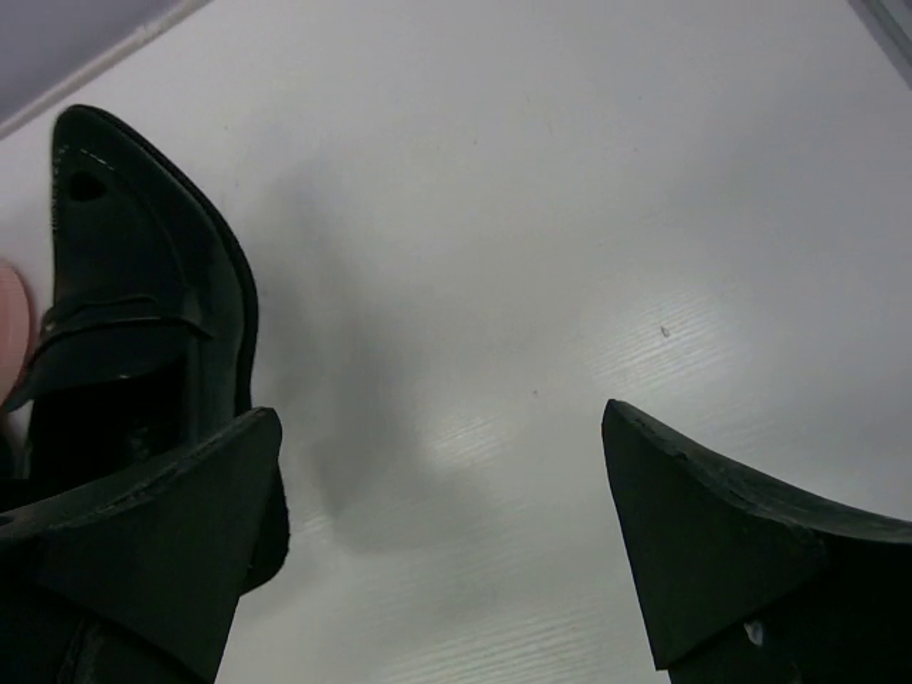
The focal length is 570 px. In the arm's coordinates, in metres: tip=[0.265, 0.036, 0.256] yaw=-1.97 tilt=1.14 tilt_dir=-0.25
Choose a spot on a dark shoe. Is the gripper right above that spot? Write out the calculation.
Dark shoe: pixel (140, 366)
Spot straight below the gripper: (562, 455)
Error right in the picture ≈ -0.167 m
Error up in the picture ≈ 0.036 m
Picture right, in the arm's axes = (cos(yaw), sin(yaw)) = (cos(-1.97), sin(-1.97)) = (-0.389, -0.921)
Picture up, in the arm's axes = (-sin(yaw), cos(yaw)) = (0.921, -0.389)
Move = error right × picture right + error up × picture up = -0.167 × (-0.389, -0.921) + 0.036 × (0.921, -0.389) = (0.098, 0.140) m
Goal = tip + move = (0.265, 0.036) + (0.098, 0.140) = (0.363, 0.176) m
Length of the move = √(0.098² + 0.140²) = 0.171 m
Lined up (within 0.02 m)? 0.171 ≥ 0.02, so no
